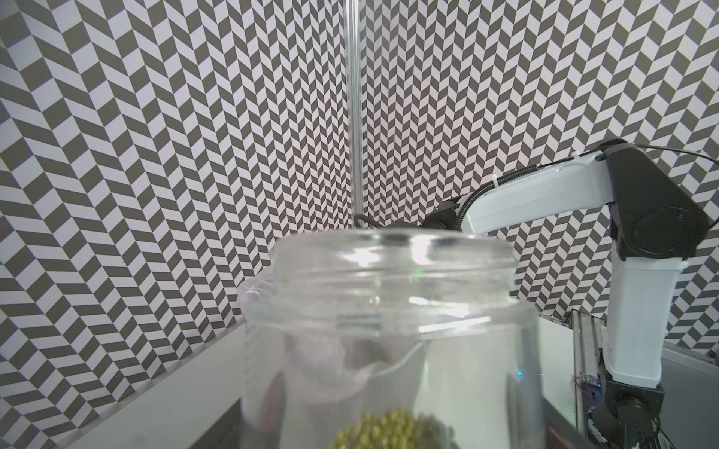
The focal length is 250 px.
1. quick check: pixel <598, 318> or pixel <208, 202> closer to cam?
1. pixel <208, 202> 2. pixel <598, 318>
1
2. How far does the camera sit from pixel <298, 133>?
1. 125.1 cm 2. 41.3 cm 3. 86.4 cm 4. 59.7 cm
4
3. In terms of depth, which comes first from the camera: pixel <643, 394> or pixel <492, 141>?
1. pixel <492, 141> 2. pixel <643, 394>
2
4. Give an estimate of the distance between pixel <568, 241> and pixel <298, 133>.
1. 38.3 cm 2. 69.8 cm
2
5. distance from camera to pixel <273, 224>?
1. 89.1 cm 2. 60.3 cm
2
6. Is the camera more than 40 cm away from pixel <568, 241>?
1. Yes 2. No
1
